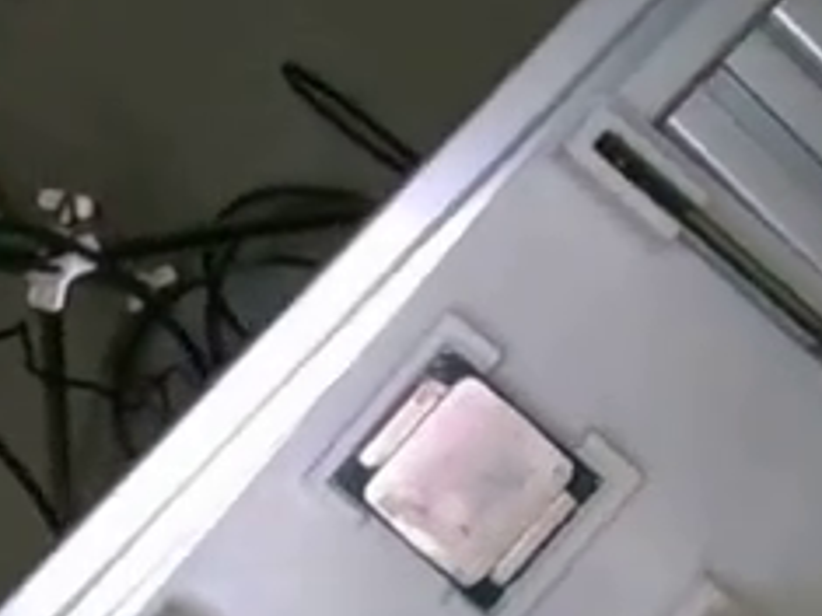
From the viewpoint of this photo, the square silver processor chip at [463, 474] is 34.5 cm away.
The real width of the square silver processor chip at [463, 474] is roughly 5.0 cm.
